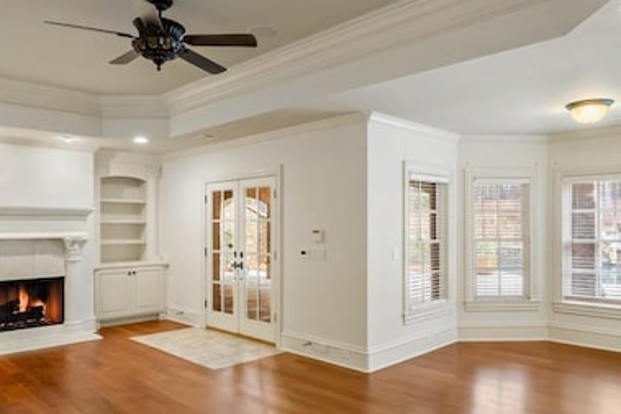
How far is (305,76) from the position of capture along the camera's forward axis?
472 cm

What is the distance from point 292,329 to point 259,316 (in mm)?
697

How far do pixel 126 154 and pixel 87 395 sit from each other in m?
4.15

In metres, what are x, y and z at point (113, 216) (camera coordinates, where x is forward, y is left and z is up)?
(7.83, 2.93, -0.16)

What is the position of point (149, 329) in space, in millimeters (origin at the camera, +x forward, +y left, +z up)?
(7222, 2244, -1739)

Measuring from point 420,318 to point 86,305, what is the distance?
445cm

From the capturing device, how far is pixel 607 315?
5.77 m

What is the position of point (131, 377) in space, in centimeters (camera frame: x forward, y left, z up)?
(497, 172, -166)

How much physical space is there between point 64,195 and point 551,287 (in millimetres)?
6390

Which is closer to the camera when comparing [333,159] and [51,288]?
[333,159]

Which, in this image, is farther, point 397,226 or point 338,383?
point 397,226

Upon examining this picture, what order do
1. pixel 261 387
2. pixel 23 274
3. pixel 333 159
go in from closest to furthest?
pixel 261 387
pixel 333 159
pixel 23 274

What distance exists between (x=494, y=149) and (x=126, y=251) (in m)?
5.65

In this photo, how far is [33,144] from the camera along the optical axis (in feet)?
22.0

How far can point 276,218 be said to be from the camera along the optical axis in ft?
20.0

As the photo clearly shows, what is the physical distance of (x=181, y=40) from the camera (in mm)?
3643

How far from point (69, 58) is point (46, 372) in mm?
3093

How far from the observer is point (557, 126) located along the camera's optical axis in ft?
19.0

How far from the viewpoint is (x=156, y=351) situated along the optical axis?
19.6 ft

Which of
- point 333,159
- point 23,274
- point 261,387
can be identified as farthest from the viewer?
point 23,274

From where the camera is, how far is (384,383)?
464 cm

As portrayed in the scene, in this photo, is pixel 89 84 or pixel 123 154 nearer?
pixel 89 84

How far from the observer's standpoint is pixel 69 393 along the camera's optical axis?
14.8 ft
